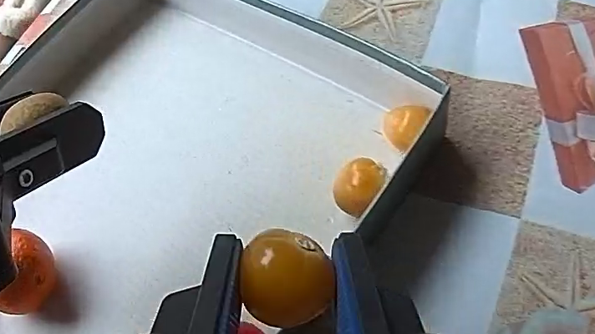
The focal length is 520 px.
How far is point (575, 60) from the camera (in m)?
0.222
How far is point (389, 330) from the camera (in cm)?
8.3
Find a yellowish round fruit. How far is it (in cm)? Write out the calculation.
Pixel: (285, 269)
Edge pixels: (287, 230), (287, 326)
Size in pixels = 326 - 230 = 96 px
Physical size ≈ 2.2 cm
Distance = focal length × physical size / size in pixels = 520 × 2.2 / 96 = 11.9 cm
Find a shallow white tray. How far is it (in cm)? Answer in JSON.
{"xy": [234, 103], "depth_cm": 25.1}
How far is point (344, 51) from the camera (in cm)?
22.4
